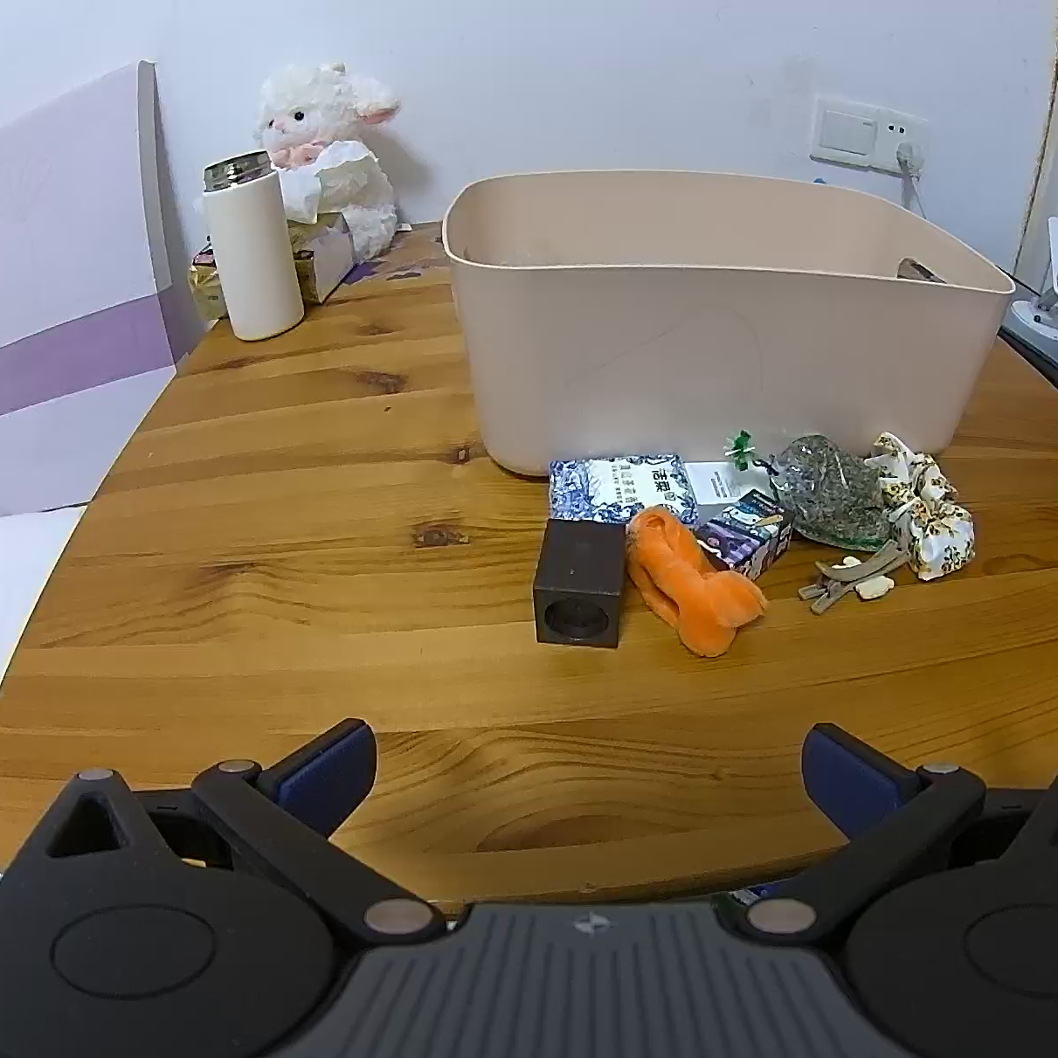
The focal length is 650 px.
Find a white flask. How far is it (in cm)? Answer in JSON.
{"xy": [243, 203], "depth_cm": 37.8}
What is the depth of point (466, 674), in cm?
24.6
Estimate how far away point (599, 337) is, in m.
0.26
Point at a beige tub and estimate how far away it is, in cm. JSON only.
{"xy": [632, 309], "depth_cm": 24.9}
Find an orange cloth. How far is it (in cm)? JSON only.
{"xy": [704, 601], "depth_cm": 24.2}
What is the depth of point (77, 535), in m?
0.30
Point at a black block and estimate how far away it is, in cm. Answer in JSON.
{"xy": [578, 589], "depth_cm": 23.4}
